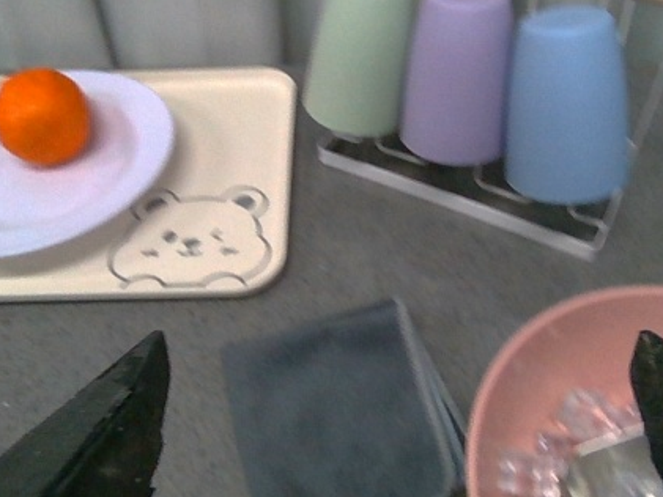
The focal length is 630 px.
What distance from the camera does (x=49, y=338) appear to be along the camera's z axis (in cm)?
42.2

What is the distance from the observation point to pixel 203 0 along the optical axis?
1.896 feet

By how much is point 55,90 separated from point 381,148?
0.267 m

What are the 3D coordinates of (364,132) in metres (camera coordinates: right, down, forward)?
(0.025, -0.086, 0.461)

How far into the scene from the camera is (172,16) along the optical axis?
59.5cm

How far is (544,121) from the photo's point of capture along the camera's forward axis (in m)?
0.385

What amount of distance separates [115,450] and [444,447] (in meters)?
0.293

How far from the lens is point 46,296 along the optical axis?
436mm

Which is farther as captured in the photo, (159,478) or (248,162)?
(248,162)

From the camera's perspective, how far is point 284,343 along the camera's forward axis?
1.310 feet

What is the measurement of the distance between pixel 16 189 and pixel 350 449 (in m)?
0.352

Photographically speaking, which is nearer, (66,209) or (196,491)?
(196,491)

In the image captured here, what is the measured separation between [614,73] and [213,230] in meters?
0.298

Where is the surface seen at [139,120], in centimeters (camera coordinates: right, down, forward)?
(-16.6, -11.1, 53.8)

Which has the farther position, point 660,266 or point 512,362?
point 660,266

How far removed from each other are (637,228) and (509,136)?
0.475ft

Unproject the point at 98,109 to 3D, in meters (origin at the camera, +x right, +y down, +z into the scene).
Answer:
(-0.210, -0.126, 0.558)

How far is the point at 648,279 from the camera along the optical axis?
44.2 cm

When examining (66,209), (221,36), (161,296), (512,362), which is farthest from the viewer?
(221,36)

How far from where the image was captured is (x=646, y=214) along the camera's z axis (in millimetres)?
484

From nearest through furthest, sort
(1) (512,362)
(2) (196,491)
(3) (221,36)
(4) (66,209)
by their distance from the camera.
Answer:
(1) (512,362)
(2) (196,491)
(4) (66,209)
(3) (221,36)

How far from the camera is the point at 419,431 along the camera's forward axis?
358 mm

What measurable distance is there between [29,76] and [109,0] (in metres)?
0.143
